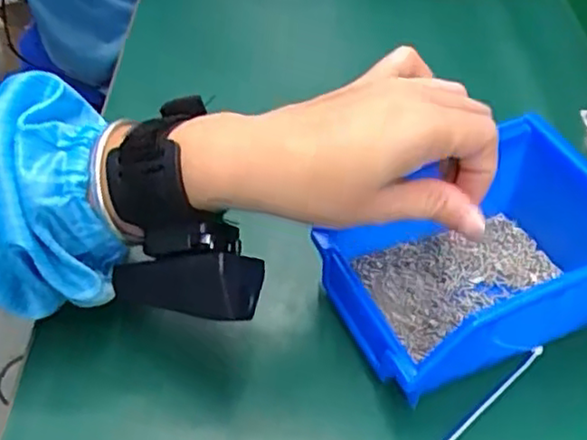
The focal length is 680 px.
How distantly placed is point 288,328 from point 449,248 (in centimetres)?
10.7

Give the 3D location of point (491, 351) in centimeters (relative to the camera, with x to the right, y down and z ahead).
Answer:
(10.0, 6.6, 34.2)

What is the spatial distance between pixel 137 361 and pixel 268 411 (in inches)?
2.85

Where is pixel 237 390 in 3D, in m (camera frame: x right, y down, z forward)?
(-0.029, 0.088, 0.348)

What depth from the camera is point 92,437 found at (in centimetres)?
32.0

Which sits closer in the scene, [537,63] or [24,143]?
[24,143]

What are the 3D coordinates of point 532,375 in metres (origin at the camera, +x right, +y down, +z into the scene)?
(0.122, 0.079, 0.343)

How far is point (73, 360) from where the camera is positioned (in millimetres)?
344

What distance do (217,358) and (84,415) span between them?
7.2cm

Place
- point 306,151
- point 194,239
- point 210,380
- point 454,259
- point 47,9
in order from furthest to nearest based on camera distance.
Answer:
1. point 47,9
2. point 454,259
3. point 210,380
4. point 194,239
5. point 306,151

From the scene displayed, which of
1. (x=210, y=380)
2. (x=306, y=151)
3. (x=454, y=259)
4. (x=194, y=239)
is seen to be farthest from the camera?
(x=454, y=259)

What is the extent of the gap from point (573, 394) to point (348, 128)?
181 millimetres

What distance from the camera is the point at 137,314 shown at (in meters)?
0.363

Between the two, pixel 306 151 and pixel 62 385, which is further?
pixel 62 385

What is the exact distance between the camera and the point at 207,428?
13.02 inches

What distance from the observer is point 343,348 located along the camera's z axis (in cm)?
35.5

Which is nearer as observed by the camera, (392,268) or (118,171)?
(118,171)

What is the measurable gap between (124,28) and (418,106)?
2.136ft

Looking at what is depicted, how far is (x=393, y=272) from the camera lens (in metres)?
0.376

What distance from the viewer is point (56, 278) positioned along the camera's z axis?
312 mm

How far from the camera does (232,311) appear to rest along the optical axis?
30.8 cm

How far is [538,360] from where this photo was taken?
350 mm

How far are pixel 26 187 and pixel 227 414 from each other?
0.145 m
